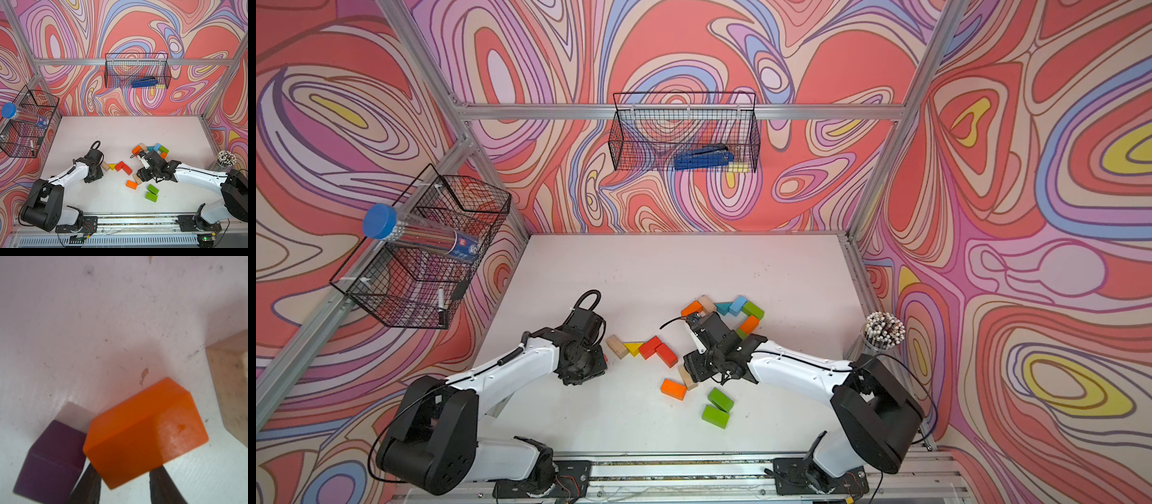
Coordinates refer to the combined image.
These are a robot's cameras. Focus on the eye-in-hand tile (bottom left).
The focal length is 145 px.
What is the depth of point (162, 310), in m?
0.084
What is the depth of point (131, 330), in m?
0.087
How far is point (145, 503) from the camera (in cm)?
12.1
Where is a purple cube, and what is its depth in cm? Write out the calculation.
Position in the image: (52, 463)
Endpoints: (28, 453), (79, 475)
Size in the image = sqrt((79 - 28)**2 + (475 - 453)**2) = 56 px
Actual size ~ 2.8 cm
Distance from the camera = focal length * actual size / size in the image = 145 * 2.8 / 56 = 7.2 cm
